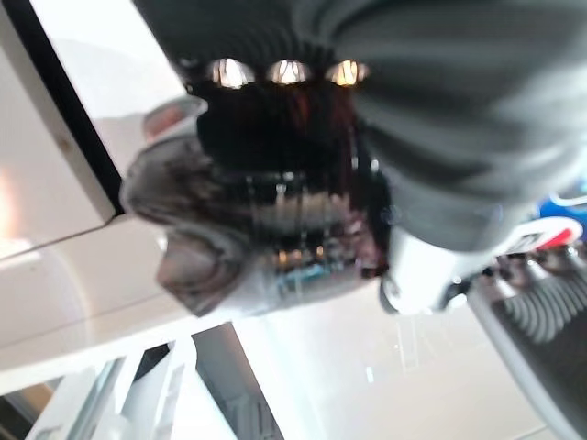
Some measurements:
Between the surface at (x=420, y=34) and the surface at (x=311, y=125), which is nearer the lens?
The surface at (x=311, y=125) and the surface at (x=420, y=34) differ in depth, and the closer of them is the surface at (x=420, y=34).
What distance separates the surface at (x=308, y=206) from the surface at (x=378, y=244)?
distance from the surface at (x=308, y=206) to the surface at (x=378, y=244) is roughly 2.5 centimetres
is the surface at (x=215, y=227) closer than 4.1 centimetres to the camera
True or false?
False.
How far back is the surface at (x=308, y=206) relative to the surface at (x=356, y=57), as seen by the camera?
Measured from the camera, the surface at (x=308, y=206) sits behind the surface at (x=356, y=57) by 2.5 centimetres.
